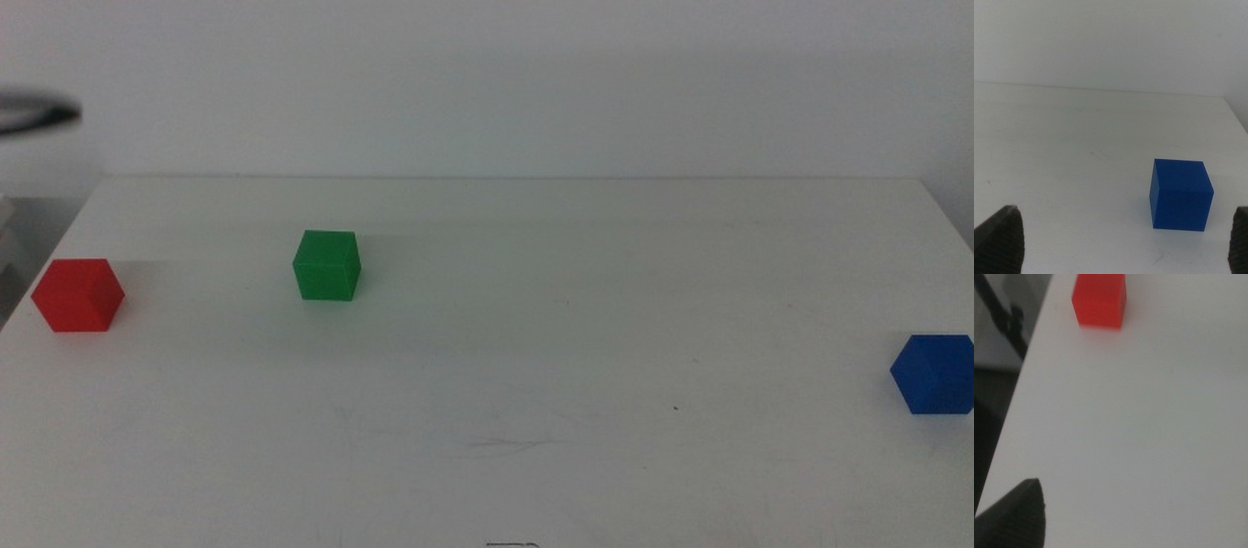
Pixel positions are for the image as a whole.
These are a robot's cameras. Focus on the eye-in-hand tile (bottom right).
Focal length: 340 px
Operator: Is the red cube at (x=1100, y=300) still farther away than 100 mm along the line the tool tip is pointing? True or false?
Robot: True
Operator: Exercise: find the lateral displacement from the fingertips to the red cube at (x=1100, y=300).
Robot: 4.6 cm to the left
